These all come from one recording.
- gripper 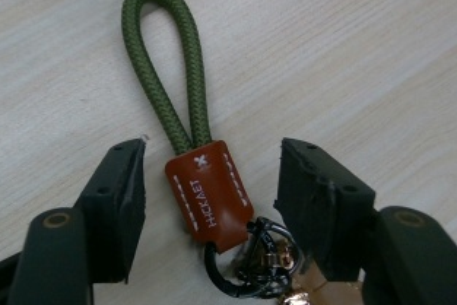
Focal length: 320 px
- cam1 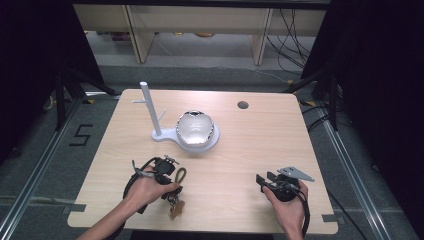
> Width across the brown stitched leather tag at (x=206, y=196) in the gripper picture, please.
2.5 cm.
